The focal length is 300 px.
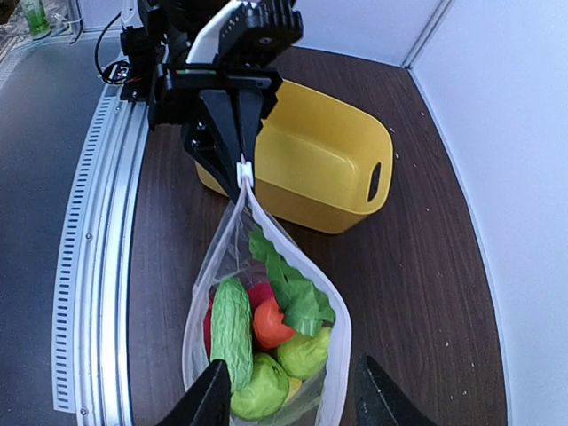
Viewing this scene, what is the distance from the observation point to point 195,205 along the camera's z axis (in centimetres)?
48.2

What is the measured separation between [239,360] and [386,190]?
313mm

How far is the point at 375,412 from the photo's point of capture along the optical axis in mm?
64

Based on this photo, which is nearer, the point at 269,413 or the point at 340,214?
the point at 269,413

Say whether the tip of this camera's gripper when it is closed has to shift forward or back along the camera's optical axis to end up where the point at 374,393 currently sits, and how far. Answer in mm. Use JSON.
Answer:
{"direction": "back", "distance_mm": 26}

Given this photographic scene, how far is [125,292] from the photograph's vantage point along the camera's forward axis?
39.5cm

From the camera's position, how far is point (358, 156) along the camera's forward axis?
1.863 feet

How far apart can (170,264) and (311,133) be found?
35.4 centimetres

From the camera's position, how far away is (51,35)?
0.58 meters

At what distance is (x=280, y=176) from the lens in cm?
53.9

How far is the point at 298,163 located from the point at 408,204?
242 mm

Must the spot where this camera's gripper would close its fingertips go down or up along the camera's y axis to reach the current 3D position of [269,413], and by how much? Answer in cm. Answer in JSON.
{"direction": "down", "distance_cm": 15.5}

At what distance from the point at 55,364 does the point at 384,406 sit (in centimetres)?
48.6

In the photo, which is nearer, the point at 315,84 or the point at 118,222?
the point at 118,222

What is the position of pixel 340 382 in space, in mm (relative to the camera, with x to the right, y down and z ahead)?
(26, 86, 133)

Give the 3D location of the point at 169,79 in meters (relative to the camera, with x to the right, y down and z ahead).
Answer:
(-0.078, -0.087, 0.175)

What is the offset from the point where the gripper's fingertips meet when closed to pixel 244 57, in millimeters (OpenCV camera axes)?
(-29, -149, 76)

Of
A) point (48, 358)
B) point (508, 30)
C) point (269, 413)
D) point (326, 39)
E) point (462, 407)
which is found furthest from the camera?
point (326, 39)

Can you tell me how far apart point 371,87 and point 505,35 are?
0.38m

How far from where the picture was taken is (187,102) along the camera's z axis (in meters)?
0.19

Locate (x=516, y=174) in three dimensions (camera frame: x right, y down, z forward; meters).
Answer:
(0.490, -0.079, 0.514)

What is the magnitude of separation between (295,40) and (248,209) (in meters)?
0.10

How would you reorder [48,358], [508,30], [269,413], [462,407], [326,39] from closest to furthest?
1. [269,413]
2. [48,358]
3. [462,407]
4. [508,30]
5. [326,39]

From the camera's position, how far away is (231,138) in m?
0.19

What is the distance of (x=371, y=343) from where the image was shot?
447mm

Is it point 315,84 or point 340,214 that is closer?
point 340,214

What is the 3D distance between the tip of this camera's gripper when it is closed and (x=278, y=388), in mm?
215
